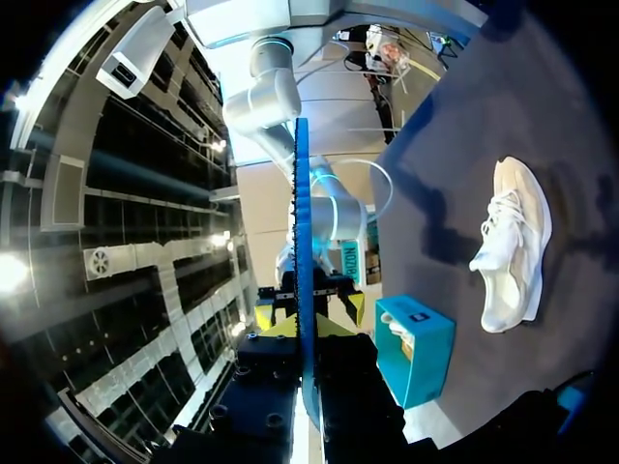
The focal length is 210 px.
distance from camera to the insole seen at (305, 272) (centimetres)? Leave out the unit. 8.3
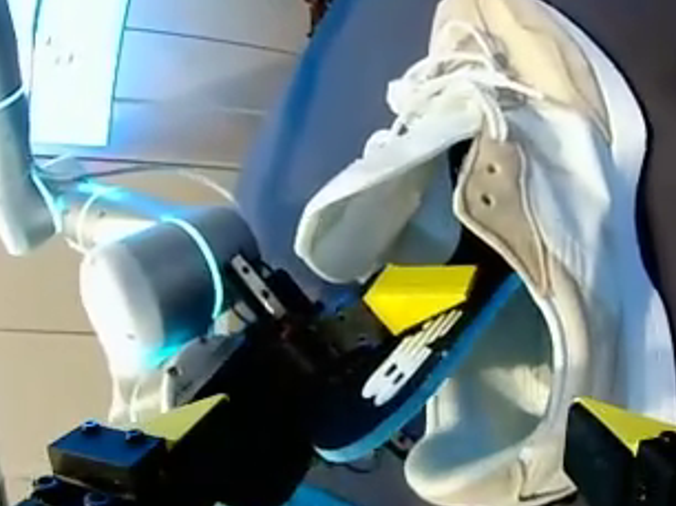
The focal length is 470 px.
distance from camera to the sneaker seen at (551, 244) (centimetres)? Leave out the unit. 15.7
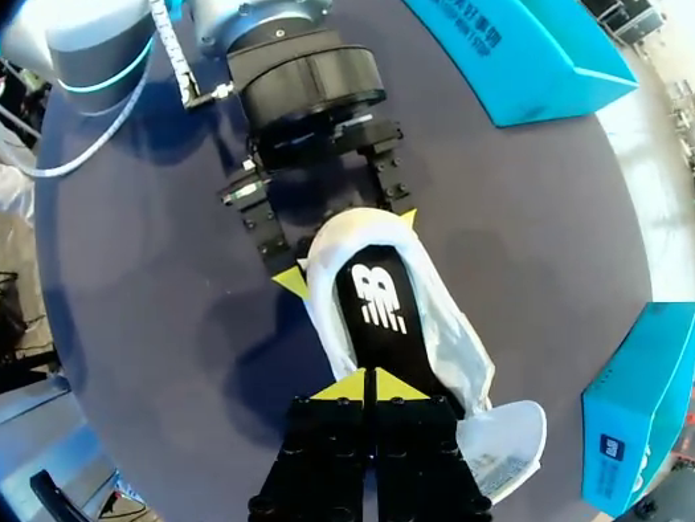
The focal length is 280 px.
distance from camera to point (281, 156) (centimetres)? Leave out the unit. 16.6
